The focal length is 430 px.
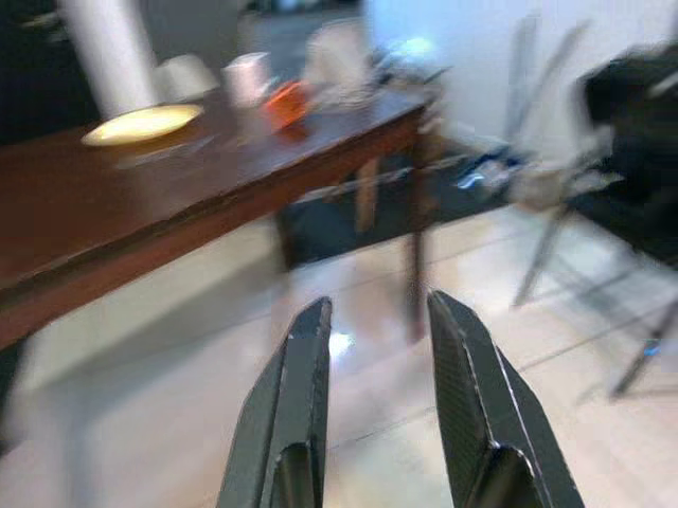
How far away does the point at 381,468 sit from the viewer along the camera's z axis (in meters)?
0.873

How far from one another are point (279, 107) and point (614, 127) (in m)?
0.701

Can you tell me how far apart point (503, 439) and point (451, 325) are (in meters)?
0.028

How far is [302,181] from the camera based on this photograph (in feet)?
2.218

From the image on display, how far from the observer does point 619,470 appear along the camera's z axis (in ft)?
2.764

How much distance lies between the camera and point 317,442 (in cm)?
7.4

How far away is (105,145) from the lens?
2.614ft

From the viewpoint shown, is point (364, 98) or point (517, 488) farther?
point (364, 98)

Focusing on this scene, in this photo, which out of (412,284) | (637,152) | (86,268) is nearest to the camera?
(86,268)

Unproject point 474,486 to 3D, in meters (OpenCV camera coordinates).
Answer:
(0.023, 0.040, 0.072)

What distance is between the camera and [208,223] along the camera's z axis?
0.567 metres

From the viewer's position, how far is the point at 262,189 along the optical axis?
616mm

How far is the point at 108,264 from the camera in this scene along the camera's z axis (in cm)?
49.2

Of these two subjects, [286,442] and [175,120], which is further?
[175,120]

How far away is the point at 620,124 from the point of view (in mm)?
884

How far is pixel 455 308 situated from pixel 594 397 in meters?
1.094

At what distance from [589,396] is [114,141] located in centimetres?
115.9

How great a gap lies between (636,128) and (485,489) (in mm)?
1013

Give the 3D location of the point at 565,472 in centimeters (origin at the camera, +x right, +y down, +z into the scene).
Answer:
(3.4, 3.3, 6.4)

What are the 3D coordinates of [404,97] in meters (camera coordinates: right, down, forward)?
(0.130, -0.319, 0.880)

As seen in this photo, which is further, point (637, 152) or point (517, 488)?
point (637, 152)

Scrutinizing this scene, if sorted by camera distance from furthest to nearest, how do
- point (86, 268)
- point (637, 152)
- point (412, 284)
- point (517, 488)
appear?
point (412, 284) → point (637, 152) → point (86, 268) → point (517, 488)

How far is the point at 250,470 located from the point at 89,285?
1.649ft
